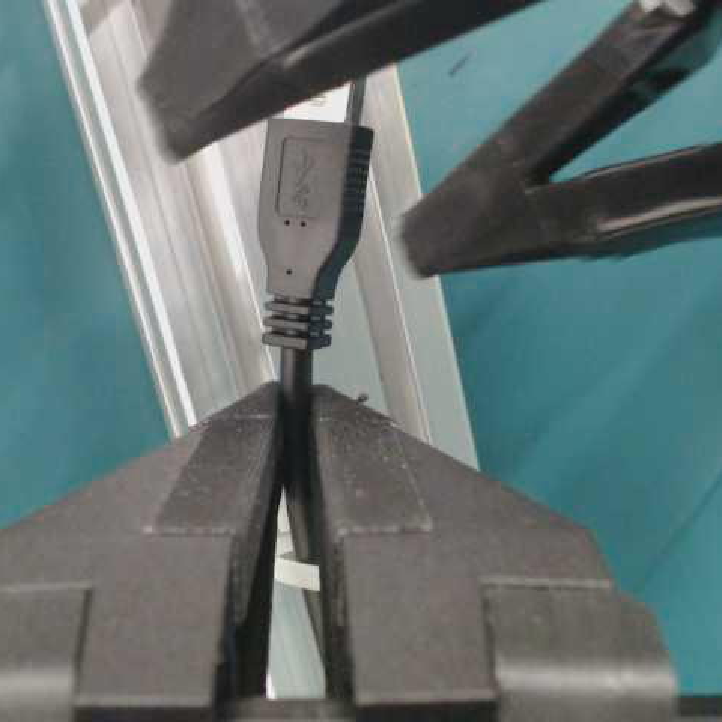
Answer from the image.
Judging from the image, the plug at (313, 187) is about 35 mm long.
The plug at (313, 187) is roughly 15 mm across.
